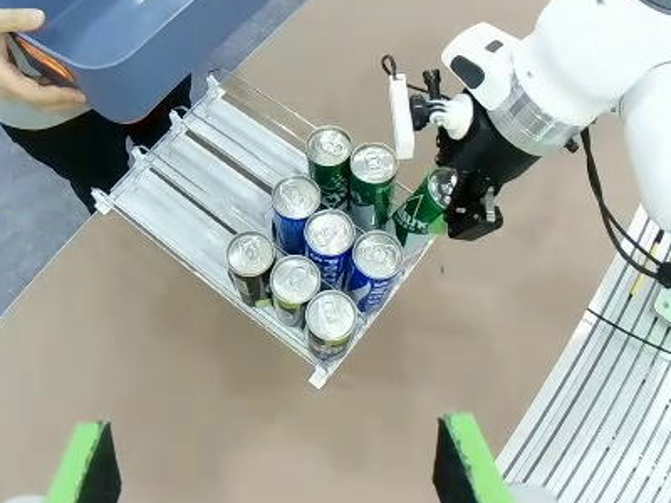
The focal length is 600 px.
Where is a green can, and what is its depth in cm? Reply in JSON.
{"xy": [373, 161], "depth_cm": 63.0}
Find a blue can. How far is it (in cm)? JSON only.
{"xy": [378, 252], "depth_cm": 59.7}
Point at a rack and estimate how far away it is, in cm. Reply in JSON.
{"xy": [195, 190], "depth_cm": 78.4}
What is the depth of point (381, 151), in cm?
63.6
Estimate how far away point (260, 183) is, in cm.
78.7
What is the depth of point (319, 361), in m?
0.69
